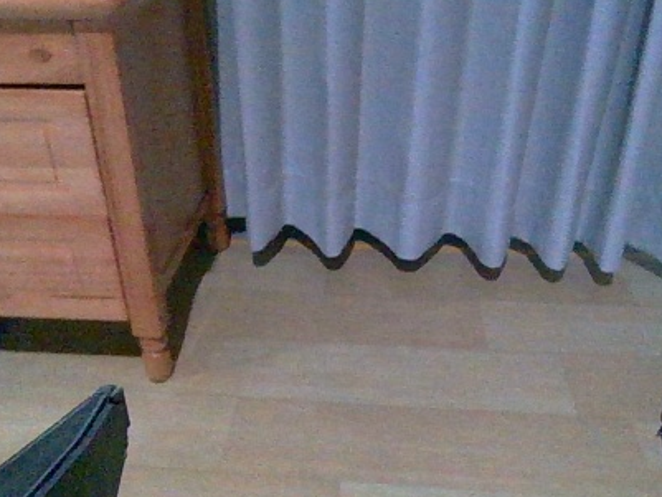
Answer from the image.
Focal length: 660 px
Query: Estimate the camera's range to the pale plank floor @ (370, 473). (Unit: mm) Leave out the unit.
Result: 769
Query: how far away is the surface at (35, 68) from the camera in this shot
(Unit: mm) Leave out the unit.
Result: 663
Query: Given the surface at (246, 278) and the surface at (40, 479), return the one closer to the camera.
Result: surface at (40, 479)
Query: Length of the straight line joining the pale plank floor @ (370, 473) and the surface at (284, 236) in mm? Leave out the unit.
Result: 568
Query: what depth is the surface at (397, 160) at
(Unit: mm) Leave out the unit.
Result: 1017
